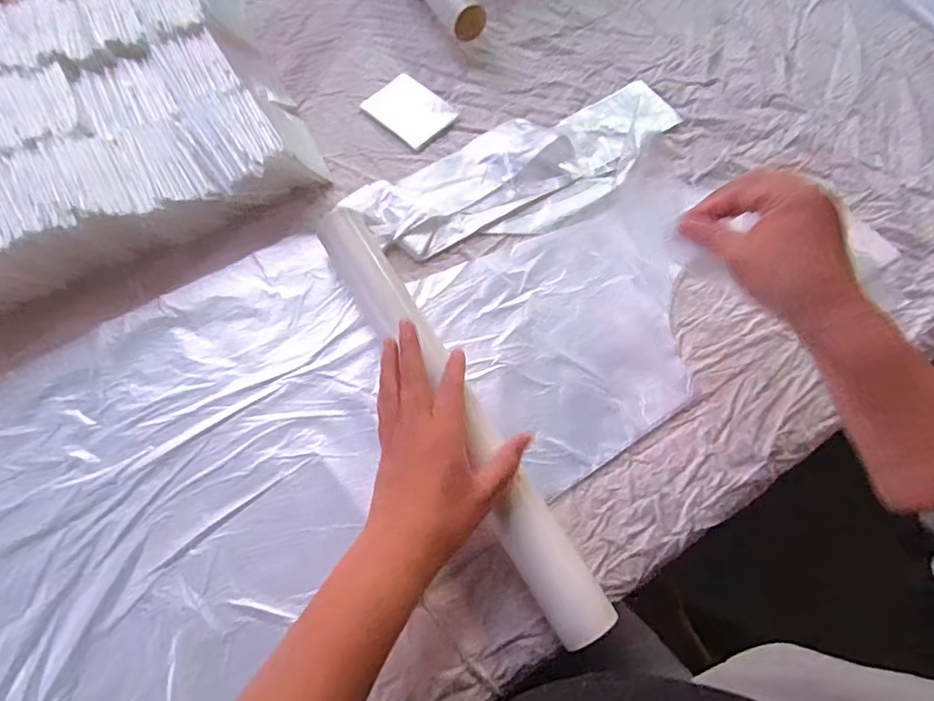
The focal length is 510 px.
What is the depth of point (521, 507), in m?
0.360
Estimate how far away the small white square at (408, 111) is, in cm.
50.8
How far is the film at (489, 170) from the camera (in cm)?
47.8
